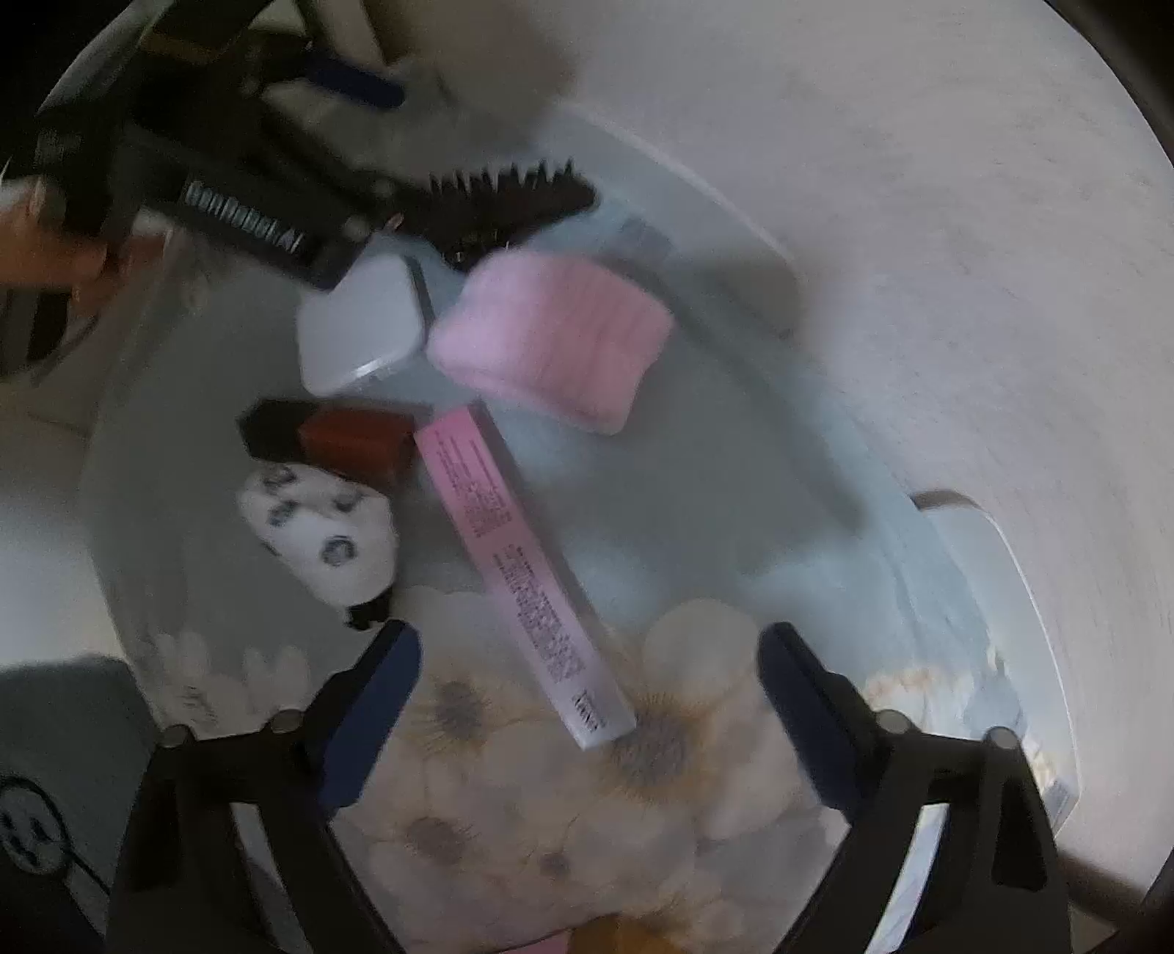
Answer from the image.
How far is the pink tube from where the picture was taken (centimetres)? Roughly is fine. Format: JSON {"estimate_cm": 15}
The pink tube located at (513, 573) and the hair clip located at (505, 202): distance (centimetres)? Roughly is fine. Format: JSON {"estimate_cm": 15}
Would you say the pink tube is wider than 3.5cm? Format: JSON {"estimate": false}
